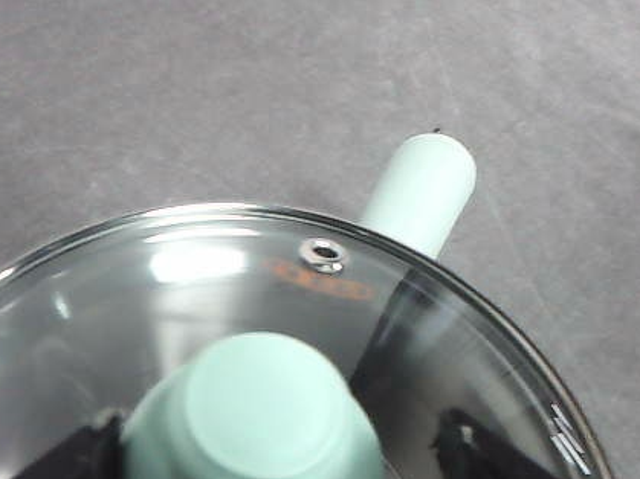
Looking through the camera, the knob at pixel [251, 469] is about 10.4cm away.
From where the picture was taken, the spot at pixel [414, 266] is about 18.5cm away.
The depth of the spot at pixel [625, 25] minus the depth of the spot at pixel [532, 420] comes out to 39.0cm.
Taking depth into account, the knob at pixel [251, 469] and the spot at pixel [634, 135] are 44.0cm apart.
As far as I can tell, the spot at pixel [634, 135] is 47.3cm from the camera.
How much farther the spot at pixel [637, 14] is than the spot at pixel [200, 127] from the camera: 15.0cm.
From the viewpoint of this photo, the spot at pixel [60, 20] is 46.2cm away.
